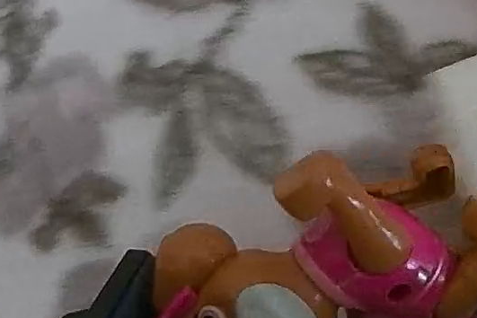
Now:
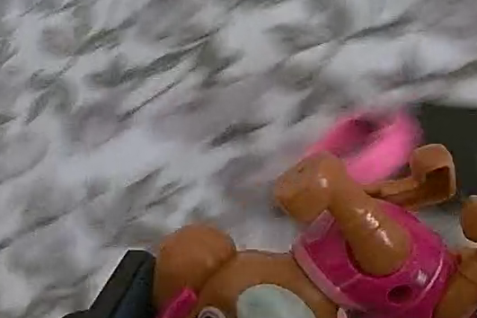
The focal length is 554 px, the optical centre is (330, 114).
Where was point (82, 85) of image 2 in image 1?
out of view
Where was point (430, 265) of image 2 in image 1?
on the gripper
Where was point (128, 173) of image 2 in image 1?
out of view
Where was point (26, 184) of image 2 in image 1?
out of view
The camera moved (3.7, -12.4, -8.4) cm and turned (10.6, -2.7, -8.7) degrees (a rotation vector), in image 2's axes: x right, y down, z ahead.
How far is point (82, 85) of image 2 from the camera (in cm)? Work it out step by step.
In image 1: out of view, so can't triangulate
Depth: about 37.6 cm
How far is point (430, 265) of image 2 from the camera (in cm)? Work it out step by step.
In image 1: it moves with the camera, so can't triangulate
Depth: about 9.8 cm
